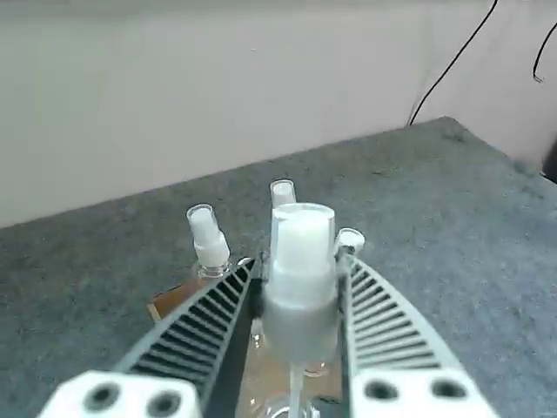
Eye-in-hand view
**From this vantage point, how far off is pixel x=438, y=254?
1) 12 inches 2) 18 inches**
2)

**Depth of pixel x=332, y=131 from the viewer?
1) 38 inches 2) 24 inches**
2)

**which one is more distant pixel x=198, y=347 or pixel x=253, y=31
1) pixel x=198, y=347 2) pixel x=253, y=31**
2)

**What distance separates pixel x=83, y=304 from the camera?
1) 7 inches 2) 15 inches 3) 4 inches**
2)

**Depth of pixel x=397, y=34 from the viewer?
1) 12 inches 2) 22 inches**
2)

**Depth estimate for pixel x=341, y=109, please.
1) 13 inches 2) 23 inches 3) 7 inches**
2)

